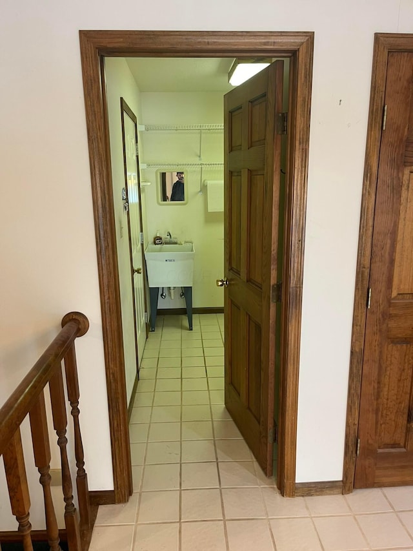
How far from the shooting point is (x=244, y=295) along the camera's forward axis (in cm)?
230

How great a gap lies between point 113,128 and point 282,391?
1.78 m

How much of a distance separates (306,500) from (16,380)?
152 centimetres

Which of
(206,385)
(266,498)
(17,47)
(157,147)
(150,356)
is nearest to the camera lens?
(17,47)

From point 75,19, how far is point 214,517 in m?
2.21

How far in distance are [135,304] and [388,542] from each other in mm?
2211

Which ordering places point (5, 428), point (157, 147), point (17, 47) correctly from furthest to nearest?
point (157, 147) → point (17, 47) → point (5, 428)

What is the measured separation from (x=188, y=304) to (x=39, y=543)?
2.57 metres

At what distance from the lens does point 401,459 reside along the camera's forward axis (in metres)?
2.04

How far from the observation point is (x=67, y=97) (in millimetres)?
1577

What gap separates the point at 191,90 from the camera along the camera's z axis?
4152mm

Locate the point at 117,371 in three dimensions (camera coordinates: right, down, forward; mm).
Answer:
(-410, 444, 1849)

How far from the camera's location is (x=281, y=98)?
5.76 ft

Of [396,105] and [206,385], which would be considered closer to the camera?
[396,105]

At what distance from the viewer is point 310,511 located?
1.92 meters

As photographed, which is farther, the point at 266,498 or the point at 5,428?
the point at 266,498

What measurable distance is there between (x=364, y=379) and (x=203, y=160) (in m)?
3.17

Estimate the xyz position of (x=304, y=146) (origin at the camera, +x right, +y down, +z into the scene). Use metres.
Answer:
(0.41, -0.54, 1.67)

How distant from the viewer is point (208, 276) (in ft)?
15.6

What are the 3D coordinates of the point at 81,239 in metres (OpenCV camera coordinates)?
(-0.53, -0.15, 1.71)

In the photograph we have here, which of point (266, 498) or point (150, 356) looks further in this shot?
point (150, 356)

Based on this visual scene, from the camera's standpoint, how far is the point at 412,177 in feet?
5.73

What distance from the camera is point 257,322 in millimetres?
2135
